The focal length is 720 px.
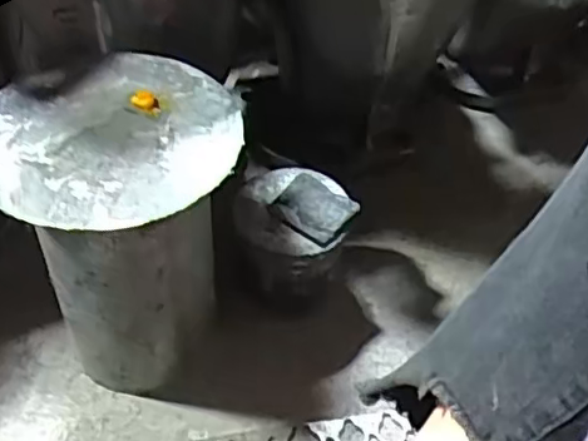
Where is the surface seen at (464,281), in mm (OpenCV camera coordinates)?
(145, 52, 619)

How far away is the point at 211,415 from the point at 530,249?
0.27 meters

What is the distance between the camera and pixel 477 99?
0.76 m

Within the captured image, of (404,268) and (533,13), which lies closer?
(404,268)

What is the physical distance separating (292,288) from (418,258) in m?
0.14

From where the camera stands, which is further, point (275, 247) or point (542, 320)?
point (275, 247)

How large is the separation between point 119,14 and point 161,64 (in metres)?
0.07

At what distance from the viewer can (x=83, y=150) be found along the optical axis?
407mm

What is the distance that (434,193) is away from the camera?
2.306 ft

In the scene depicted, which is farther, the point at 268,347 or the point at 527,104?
the point at 527,104

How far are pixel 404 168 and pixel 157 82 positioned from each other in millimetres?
310

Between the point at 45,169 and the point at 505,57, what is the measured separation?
53.3 centimetres

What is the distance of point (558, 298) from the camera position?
1.115 ft

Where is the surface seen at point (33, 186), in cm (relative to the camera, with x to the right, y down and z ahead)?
(-14.0, -1.9, 38.7)

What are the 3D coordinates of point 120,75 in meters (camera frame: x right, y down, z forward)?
(-0.109, -0.092, 0.455)

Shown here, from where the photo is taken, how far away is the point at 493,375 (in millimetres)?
365

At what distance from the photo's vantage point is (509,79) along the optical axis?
2.636 ft

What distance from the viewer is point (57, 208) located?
376 millimetres

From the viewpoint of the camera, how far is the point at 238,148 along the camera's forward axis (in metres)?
0.42

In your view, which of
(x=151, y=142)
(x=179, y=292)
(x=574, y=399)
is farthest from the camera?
(x=179, y=292)

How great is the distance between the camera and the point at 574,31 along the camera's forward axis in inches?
30.08

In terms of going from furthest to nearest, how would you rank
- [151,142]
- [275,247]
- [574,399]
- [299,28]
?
1. [299,28]
2. [275,247]
3. [151,142]
4. [574,399]

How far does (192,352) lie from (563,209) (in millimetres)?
288
